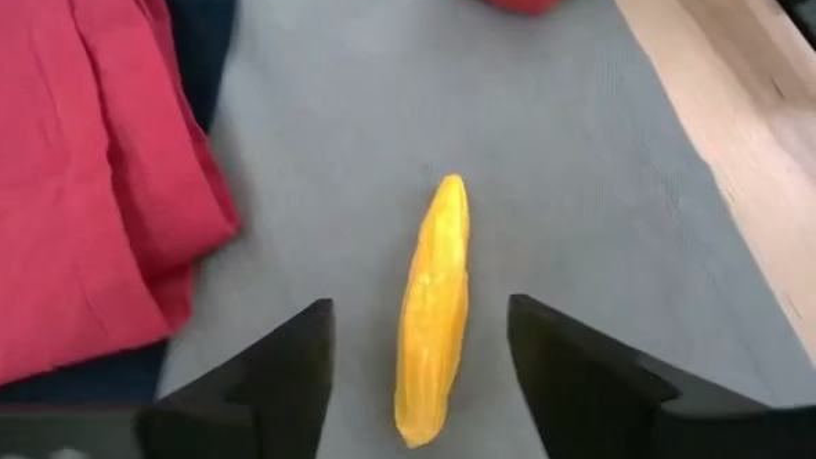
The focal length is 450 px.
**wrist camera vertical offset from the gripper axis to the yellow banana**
0.1 inches up.

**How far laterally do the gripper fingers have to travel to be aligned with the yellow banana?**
That's 0.2 inches right.

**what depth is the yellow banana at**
Maybe 4.5 inches.

